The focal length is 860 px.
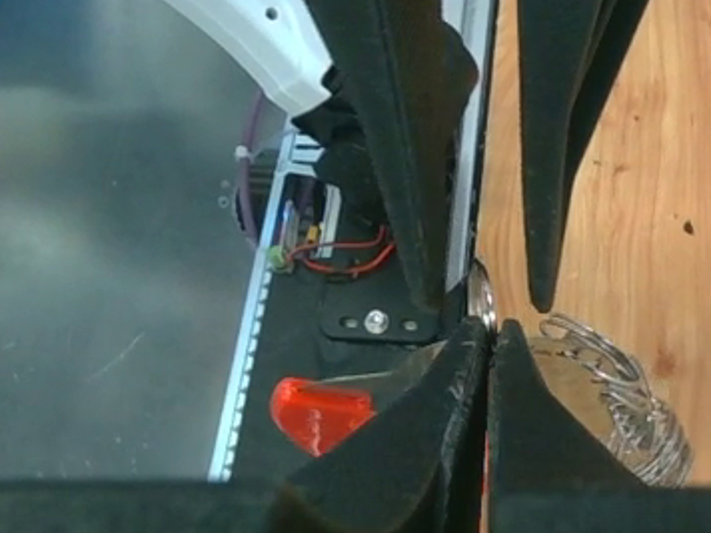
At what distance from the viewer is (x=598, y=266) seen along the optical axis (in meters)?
0.502

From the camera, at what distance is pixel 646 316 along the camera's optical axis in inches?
19.02

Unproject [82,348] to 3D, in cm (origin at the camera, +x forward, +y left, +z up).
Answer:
(55.1, 15.7, -4.7)

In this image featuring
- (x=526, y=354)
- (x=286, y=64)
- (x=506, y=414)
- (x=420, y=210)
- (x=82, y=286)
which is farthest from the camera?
(x=82, y=286)

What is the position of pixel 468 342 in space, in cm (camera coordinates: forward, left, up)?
(12.7, -1.7, -1.1)

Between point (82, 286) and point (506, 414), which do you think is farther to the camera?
point (82, 286)

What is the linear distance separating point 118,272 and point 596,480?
20.40 inches

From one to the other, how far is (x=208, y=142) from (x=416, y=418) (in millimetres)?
518

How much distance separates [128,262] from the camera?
1.868ft

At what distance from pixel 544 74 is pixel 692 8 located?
19.67 inches

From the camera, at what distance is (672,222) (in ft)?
1.650

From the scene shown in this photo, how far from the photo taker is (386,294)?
0.518 meters

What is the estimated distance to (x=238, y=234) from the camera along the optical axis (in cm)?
56.1

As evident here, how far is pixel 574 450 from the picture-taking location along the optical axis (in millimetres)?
85

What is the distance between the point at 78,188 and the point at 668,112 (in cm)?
38.9

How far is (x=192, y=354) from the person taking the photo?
533mm

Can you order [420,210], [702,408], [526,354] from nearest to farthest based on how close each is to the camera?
[526,354]
[420,210]
[702,408]

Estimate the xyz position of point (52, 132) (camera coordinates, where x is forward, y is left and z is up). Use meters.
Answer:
(0.626, 0.199, 0.092)

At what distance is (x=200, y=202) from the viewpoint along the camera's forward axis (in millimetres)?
577

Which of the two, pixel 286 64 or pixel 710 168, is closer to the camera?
pixel 286 64

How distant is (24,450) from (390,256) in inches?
9.08

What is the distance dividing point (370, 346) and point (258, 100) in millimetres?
196

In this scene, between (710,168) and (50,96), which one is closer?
(710,168)
